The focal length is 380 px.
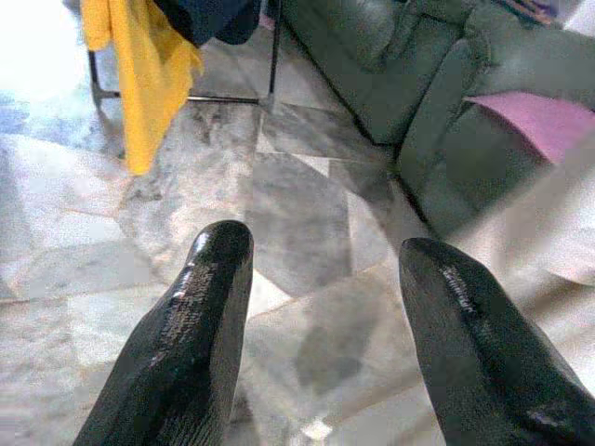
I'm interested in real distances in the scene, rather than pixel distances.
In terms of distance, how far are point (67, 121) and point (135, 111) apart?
483 millimetres

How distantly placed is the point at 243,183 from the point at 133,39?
517mm

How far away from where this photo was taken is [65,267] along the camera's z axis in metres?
0.765

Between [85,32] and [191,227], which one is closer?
[85,32]

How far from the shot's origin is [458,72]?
1.002m

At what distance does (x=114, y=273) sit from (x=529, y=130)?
0.952 m

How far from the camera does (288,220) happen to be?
102.0cm

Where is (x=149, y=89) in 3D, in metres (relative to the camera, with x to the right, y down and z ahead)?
(-0.269, -0.239, 0.665)

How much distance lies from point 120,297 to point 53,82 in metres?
0.721

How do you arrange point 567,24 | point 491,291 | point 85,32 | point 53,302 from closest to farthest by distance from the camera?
point 491,291, point 85,32, point 53,302, point 567,24

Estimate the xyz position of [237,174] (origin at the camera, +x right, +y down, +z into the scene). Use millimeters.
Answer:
(-179, -141, 1070)

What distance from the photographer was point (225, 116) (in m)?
1.216

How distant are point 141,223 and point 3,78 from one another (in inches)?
23.92

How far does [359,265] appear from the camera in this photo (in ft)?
3.302

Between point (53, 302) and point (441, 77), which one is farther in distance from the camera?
point (441, 77)

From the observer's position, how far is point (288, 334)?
823 millimetres

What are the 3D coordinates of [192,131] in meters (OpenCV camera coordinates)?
(-0.322, -0.277, 1.123)

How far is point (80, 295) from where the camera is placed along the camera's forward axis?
2.432 ft

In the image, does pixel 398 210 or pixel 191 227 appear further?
pixel 398 210

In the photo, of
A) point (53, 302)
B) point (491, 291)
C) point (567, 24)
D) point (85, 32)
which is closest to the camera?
point (491, 291)

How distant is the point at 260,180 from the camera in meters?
1.084

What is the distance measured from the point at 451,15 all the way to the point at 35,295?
3.945ft

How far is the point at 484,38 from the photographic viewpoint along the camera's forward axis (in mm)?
919
